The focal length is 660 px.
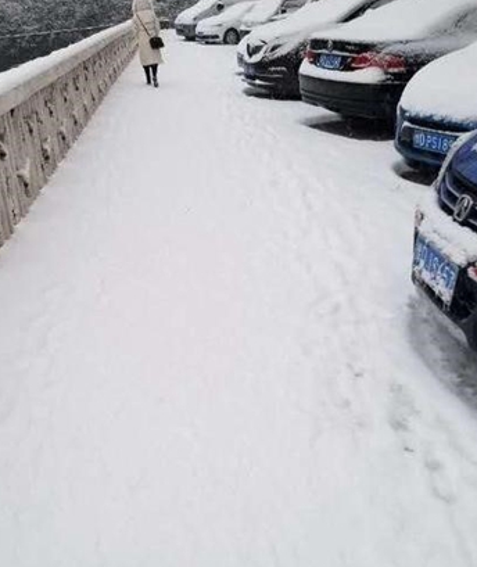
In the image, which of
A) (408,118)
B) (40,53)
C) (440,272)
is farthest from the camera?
(40,53)

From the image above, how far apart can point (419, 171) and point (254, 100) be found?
489 centimetres

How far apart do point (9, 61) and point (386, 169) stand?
1786cm

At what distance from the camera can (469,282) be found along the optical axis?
8.45 feet

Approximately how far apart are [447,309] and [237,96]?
875cm

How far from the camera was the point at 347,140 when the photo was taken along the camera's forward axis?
7.40 meters

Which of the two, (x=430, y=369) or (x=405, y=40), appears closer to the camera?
(x=430, y=369)

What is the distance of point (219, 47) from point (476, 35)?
1466 cm

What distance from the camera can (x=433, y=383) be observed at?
112 inches

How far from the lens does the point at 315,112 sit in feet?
30.0

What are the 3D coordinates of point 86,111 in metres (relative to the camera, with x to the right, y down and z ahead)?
(-2.05, -2.31, 9.00)

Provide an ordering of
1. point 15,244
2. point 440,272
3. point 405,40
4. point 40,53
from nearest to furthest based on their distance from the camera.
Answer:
point 440,272
point 15,244
point 405,40
point 40,53

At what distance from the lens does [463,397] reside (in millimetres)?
2743

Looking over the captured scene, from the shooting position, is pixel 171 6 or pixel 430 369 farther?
pixel 171 6

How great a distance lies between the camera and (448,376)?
2894 millimetres

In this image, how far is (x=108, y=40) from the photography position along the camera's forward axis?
1264 cm

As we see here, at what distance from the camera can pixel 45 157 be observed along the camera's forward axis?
6101 mm

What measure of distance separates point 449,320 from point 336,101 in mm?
4812

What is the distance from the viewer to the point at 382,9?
310 inches

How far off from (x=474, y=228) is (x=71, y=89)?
631 centimetres

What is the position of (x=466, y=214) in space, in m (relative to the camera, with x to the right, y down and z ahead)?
(0.95, -0.29, 2.76)

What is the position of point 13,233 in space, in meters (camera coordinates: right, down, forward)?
(-1.61, -0.35, 4.71)
